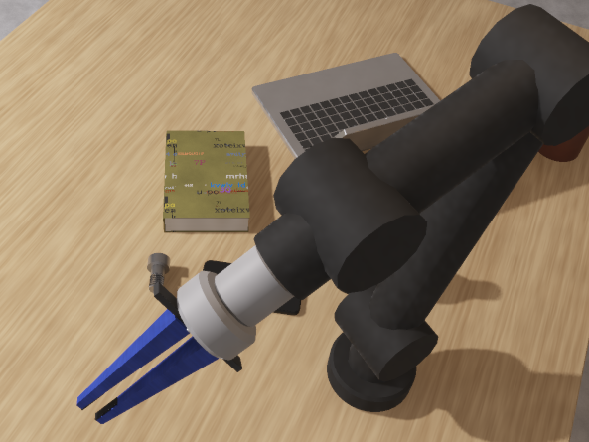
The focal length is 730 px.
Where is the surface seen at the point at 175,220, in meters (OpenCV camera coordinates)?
(-0.172, -0.001, 1.041)

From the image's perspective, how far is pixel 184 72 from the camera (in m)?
1.300

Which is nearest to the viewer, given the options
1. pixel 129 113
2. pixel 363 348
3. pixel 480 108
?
pixel 480 108

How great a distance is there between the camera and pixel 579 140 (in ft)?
3.944

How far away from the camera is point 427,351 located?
0.854 m

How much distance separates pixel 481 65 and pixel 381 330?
1.045ft

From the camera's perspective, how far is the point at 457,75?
136.3 centimetres

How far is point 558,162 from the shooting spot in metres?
1.235

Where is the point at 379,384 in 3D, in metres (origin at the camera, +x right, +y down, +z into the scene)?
(0.104, 0.200, 0.894)

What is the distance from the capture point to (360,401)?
88.9 cm

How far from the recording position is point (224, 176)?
109.6 centimetres

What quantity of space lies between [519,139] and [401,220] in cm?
17.9

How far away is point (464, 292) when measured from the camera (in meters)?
1.041

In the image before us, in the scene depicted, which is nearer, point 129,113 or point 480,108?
point 480,108

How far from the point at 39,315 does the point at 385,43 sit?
834 millimetres

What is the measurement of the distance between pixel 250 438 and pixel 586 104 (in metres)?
0.526

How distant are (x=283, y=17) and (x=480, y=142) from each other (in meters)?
0.936

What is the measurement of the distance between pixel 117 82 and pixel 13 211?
1.069 feet

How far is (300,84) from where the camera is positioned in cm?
128.7

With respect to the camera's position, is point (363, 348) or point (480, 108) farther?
point (363, 348)

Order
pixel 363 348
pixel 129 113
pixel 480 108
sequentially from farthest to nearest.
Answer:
pixel 129 113, pixel 363 348, pixel 480 108

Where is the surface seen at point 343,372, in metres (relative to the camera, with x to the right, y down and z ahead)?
(0.060, 0.187, 0.899)
